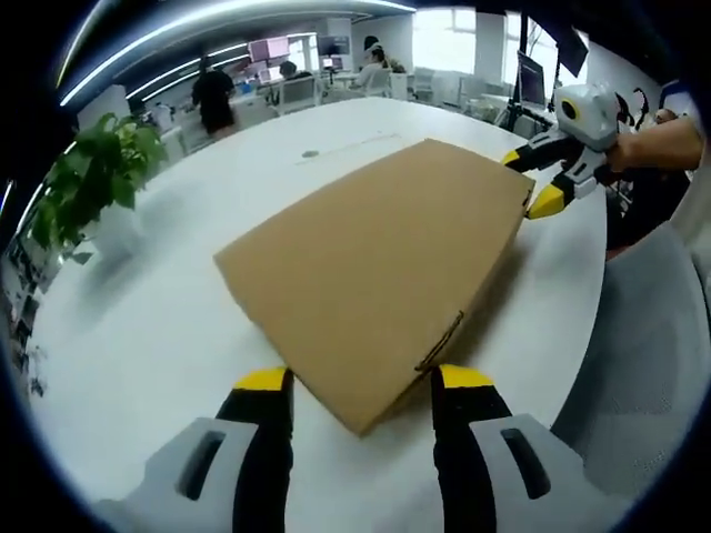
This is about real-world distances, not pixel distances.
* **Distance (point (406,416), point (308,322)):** 11.7 centimeters.
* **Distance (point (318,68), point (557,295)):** 406.1 centimeters.
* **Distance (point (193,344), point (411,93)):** 498.8 centimeters.
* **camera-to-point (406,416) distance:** 15.4 centimeters.
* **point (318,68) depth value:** 265.5 centimeters.
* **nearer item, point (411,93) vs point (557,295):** Point (557,295).
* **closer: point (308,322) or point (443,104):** Point (308,322).
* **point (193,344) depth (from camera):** 19.5 centimeters.
